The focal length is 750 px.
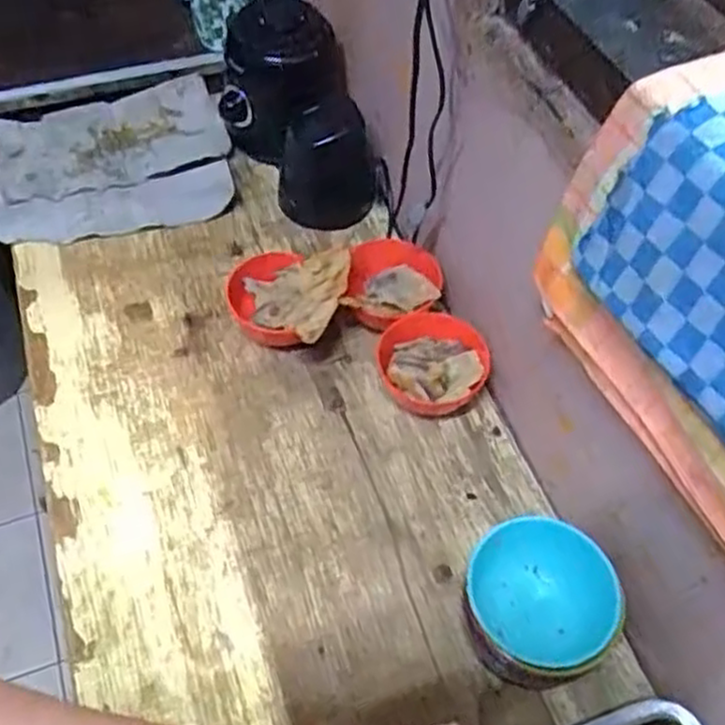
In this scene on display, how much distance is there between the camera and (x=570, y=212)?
52.3 cm

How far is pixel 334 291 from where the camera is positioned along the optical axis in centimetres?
76.9

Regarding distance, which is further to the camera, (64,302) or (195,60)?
(195,60)

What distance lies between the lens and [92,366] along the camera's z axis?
2.580ft

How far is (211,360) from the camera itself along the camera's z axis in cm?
79.3

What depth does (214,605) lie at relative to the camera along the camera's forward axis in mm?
645

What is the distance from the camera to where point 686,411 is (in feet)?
1.513

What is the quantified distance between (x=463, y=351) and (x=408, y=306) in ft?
0.243

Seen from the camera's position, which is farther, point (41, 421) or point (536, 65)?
point (41, 421)

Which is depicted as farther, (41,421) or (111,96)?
(111,96)

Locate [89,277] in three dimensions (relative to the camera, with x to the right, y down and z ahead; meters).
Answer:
(-0.311, -0.096, 0.857)

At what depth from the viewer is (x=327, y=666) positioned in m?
0.625

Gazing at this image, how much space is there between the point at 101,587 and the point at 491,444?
387 millimetres

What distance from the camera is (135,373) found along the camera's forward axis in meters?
0.780

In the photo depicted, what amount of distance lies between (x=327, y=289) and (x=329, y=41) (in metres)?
0.331

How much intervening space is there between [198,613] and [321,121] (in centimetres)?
56.6

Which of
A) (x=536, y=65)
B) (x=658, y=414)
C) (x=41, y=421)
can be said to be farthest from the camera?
(x=41, y=421)

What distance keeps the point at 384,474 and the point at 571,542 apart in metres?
0.197

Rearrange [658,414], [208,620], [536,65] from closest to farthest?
[658,414] → [536,65] → [208,620]

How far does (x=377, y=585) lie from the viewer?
2.185 feet

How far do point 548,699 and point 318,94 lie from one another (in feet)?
2.254

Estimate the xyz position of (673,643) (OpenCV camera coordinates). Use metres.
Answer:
(0.227, 0.206, 0.552)

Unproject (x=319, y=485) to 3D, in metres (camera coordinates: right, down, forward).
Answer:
(-0.040, 0.117, 0.713)
